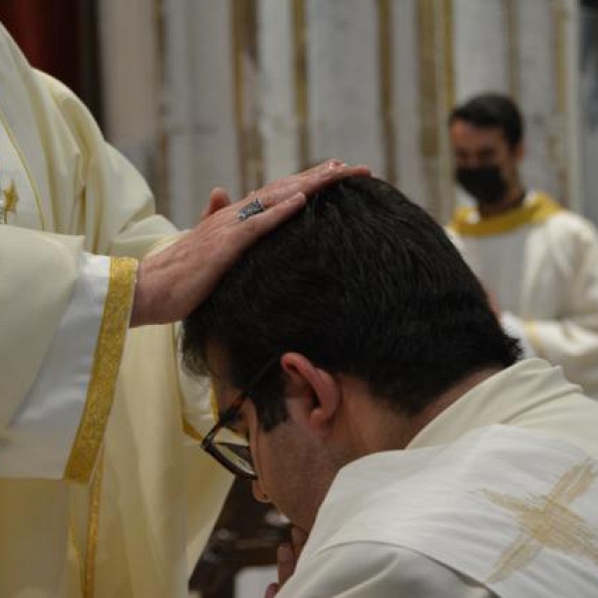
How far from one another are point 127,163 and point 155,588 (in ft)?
2.38

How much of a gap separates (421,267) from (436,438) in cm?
27

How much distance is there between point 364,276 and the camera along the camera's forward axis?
102 inches

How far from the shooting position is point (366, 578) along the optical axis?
2.08m

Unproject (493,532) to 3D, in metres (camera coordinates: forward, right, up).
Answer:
(2.15, 0.16, -0.20)

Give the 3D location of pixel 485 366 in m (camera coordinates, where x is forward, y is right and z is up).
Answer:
(2.59, 0.19, -0.07)

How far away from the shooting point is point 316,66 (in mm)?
8661

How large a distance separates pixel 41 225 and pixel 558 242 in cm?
485

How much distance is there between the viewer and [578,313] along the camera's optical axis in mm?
8226

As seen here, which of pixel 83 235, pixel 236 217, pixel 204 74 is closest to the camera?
pixel 236 217

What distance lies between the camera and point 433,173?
8.82 m

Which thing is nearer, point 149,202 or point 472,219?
point 149,202

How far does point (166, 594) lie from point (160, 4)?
197 inches

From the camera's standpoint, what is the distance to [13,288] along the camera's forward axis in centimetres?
307

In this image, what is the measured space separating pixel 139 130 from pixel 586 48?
183cm

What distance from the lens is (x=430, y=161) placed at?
8.80 metres

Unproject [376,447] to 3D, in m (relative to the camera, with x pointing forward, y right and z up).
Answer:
(2.54, 0.08, -0.15)

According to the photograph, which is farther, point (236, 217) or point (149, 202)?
point (149, 202)

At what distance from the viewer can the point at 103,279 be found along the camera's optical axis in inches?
122

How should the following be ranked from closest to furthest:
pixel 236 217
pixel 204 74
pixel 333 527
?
pixel 333 527
pixel 236 217
pixel 204 74

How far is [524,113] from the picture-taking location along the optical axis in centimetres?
897

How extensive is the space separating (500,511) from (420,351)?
37 centimetres

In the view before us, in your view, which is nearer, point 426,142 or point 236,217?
point 236,217
